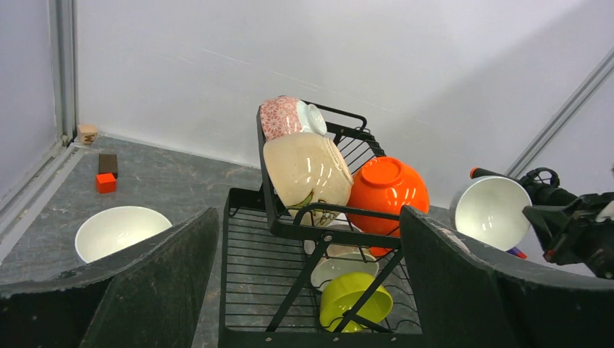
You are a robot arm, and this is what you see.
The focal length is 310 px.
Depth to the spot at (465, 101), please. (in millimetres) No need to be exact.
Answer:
818 mm.
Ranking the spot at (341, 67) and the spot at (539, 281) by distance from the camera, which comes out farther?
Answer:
The spot at (341, 67).
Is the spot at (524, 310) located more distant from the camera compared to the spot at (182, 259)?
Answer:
No.
